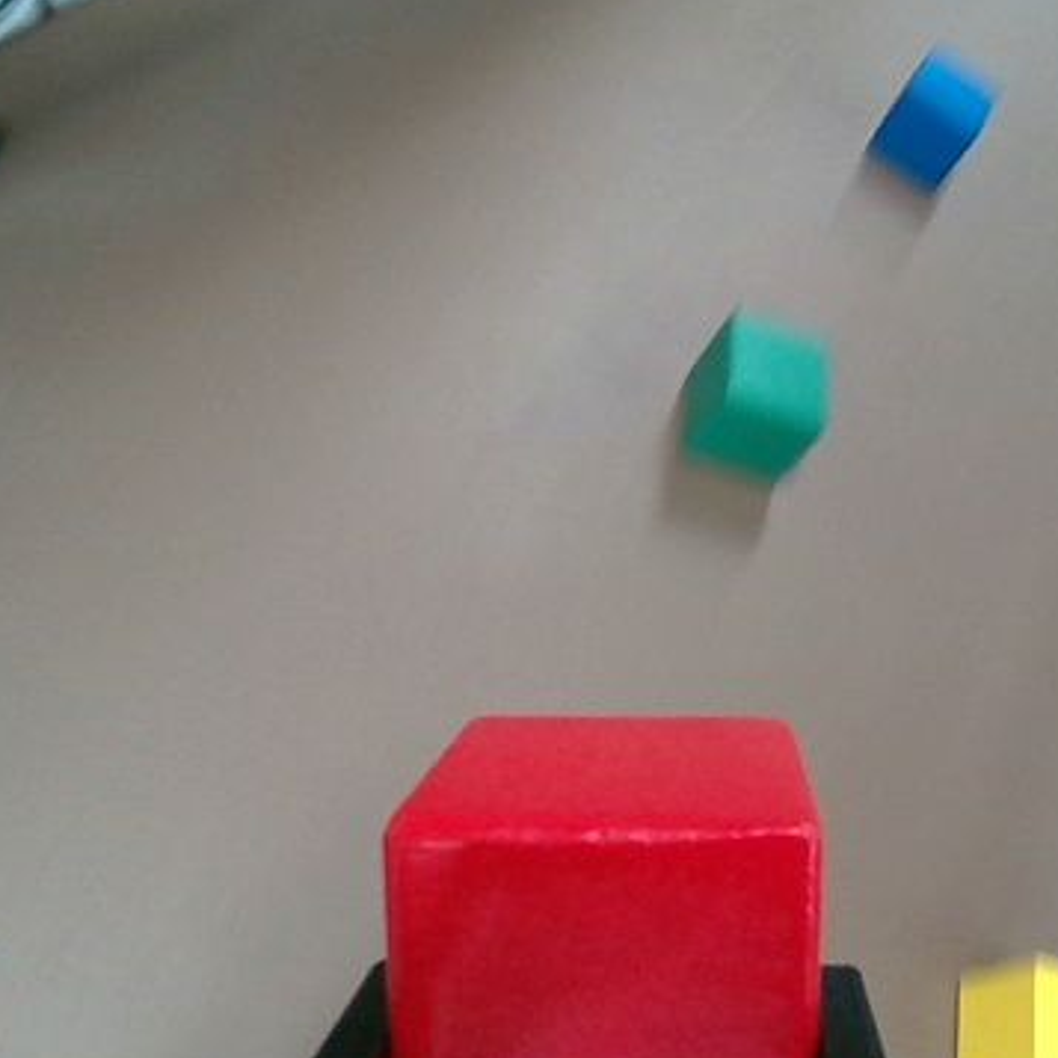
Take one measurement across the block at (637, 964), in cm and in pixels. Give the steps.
Real size: about 5.0 cm
Edge pixels: (389, 964), (819, 964)
Apparent size = 819 - 389 = 430 px
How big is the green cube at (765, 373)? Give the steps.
Real size: about 6.7 cm
Edge pixels: (734, 467), (782, 323)
Apparent size = sqrt((782 - 734)^2 + (467 - 323)^2) = 152 px
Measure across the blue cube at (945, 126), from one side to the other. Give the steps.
Real size: about 5.1 cm
Edge pixels: (901, 94), (971, 145)
Apparent size = sqrt((971 - 901)^2 + (145 - 94)^2) = 87 px
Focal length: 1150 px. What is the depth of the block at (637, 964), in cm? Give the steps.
Depth = focal length * real size / apparent size = 1150 * 5.0 / 430 = 13.4 cm
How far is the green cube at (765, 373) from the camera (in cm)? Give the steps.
Depth = focal length * real size / apparent size = 1150 * 6.7 / 152 = 50.7 cm
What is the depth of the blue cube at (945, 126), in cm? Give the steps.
Depth = focal length * real size / apparent size = 1150 * 5.1 / 87 = 67.4 cm
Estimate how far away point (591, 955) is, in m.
0.131
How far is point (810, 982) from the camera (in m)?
0.133
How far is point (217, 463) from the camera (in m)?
0.424
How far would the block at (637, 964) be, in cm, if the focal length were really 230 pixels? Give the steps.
Depth = focal length * real size / apparent size = 230 * 5.0 / 430 = 2.7 cm
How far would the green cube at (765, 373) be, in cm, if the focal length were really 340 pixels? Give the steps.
Depth = focal length * real size / apparent size = 340 * 6.7 / 152 = 15.0 cm
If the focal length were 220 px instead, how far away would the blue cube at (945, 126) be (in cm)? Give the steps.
Depth = focal length * real size / apparent size = 220 * 5.1 / 87 = 12.9 cm
